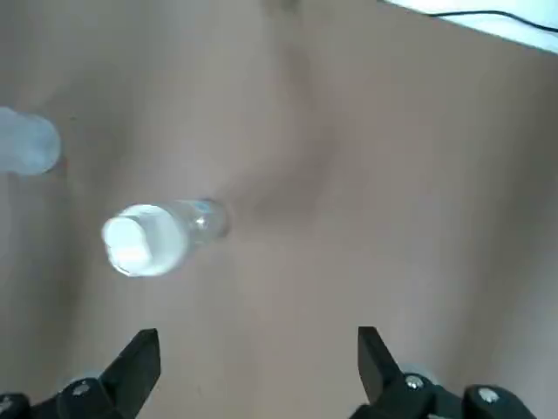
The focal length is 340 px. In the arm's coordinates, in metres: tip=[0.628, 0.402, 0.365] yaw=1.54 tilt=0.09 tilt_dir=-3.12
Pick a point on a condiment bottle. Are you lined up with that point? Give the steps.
Condiment bottle: pixel (162, 234)
Going straight down, the gripper lands at: (276, 240)
Offset right in the image ≈ -0.102 m
Offset up in the image ≈ 0.029 m
Image right, in the arm's axes = (cos(yaw), sin(yaw)) = (cos(1.54), sin(1.54)) = (0.031, 1.000)
Image up, in the arm's axes = (-sin(yaw), cos(yaw)) = (-1.000, 0.031)
Move = offset right × image right + offset up × image up = -0.102 × (0.031, 1.000) + 0.029 × (-1.000, 0.031) = (-0.032, -0.101) m
Goal = tip + move = (0.628, 0.402) + (-0.032, -0.101) = (0.596, 0.301) m
Distance to move = √((-0.032)² + (-0.101)²) = 0.106 m
Lined up (within 0.02 m)? 0.106 ≥ 0.02, so no
